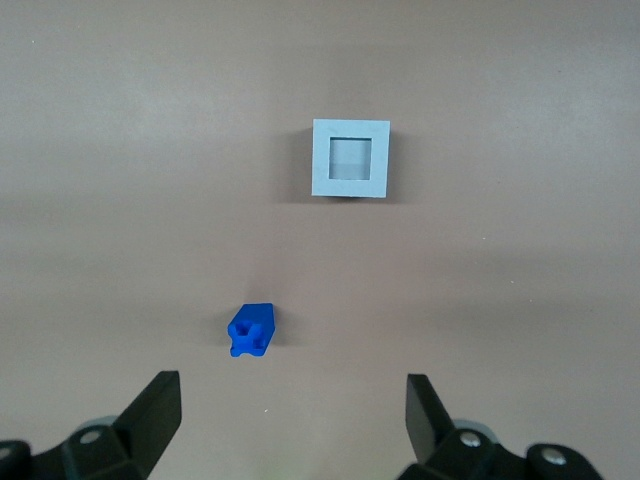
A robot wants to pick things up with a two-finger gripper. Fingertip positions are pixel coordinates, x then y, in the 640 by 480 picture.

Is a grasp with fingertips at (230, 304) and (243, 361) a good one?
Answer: Yes

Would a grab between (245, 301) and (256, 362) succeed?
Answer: Yes

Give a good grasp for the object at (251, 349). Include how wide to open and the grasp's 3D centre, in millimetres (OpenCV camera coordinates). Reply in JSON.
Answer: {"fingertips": [[223, 335], [276, 334]], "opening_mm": 72, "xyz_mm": [-102, 129, 527]}

